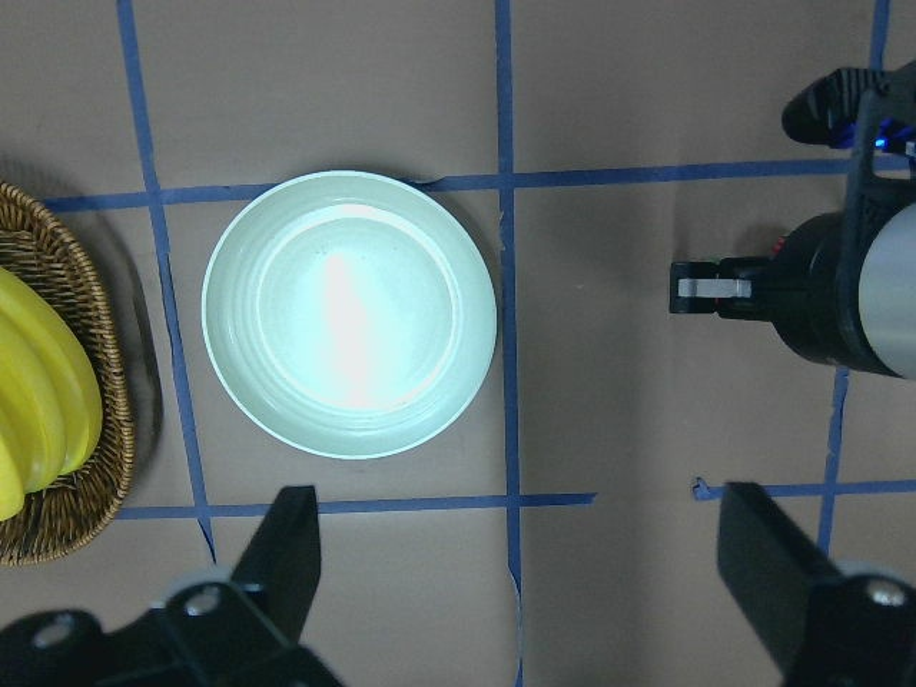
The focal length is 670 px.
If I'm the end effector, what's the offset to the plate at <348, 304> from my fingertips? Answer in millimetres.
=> 102 mm left, then 0 mm up, then 308 mm forward
